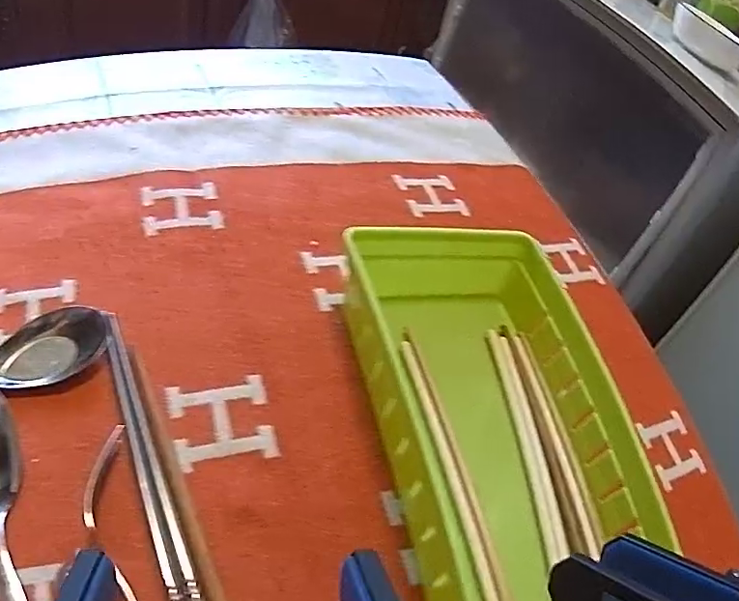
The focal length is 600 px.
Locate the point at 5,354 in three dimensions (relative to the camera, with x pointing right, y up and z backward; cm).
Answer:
(-17.3, -2.1, -24.7)

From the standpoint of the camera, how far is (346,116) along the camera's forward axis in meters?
0.469

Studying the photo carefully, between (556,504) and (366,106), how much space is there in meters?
0.353

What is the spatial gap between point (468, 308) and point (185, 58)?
13.55 inches

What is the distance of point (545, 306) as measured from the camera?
33.0 centimetres

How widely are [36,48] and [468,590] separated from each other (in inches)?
37.89

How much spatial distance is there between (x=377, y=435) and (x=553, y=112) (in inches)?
28.94

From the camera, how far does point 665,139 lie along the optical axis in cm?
68.1

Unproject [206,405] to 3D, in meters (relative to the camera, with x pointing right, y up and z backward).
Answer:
(-0.075, -0.048, -0.265)

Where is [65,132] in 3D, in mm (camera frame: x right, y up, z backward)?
(-209, 129, -376)

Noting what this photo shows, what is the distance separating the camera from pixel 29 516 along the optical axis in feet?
0.673

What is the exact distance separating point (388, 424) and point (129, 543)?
0.415 ft

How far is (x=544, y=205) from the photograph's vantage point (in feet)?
1.519

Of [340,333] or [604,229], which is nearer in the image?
[340,333]

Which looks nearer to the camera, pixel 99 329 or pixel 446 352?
pixel 99 329

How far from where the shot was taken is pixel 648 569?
0.523 feet

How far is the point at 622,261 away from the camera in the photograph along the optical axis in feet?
2.522

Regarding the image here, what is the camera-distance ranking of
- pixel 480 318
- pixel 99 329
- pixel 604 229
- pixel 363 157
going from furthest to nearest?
pixel 604 229 > pixel 363 157 > pixel 480 318 > pixel 99 329

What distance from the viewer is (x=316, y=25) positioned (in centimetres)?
99.7

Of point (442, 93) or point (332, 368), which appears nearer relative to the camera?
point (332, 368)

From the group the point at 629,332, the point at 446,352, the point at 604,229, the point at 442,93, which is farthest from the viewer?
the point at 604,229

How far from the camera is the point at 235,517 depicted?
234mm

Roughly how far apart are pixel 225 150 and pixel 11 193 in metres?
0.149
